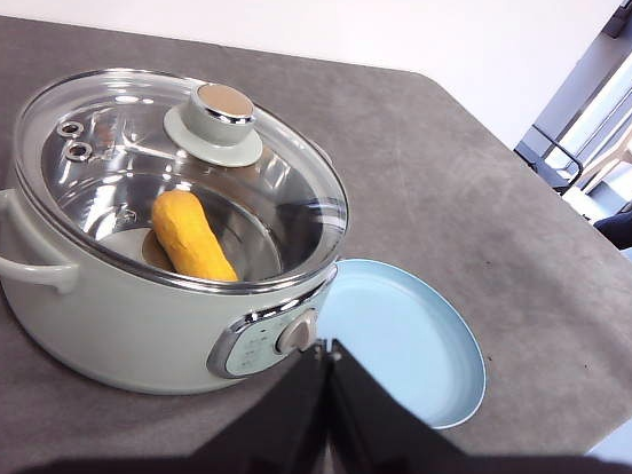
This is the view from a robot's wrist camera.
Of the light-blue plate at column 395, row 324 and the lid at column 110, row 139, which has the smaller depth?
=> The nearer one is the lid.
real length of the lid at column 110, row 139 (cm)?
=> close to 23.6 cm
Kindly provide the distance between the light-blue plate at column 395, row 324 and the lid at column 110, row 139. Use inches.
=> Just about 12.8 in.
